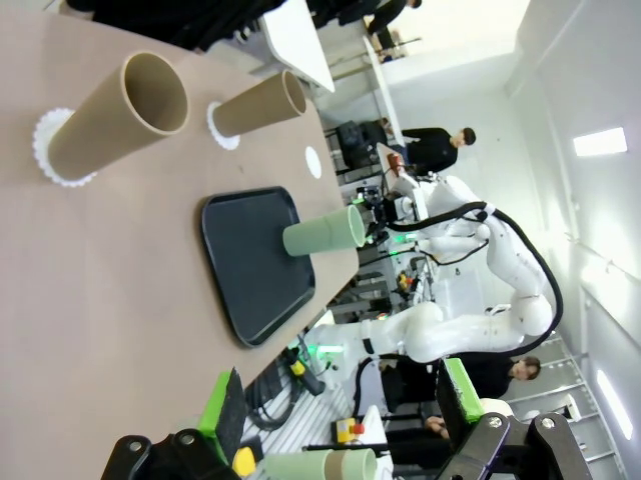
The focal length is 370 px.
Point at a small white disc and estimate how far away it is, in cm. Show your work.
Pixel: (313, 162)
Edge pixels: (308, 146), (318, 178)
Size in the image = sqrt((318 - 308)**2 + (178 - 146)**2) = 34 px
Actual size ~ 10.1 cm
Depth = focal length * actual size / size in the image = 370 * 10.1 / 34 = 109.9 cm
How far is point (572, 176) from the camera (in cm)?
319.6
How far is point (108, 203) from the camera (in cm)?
38.8
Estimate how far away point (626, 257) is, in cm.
231.4
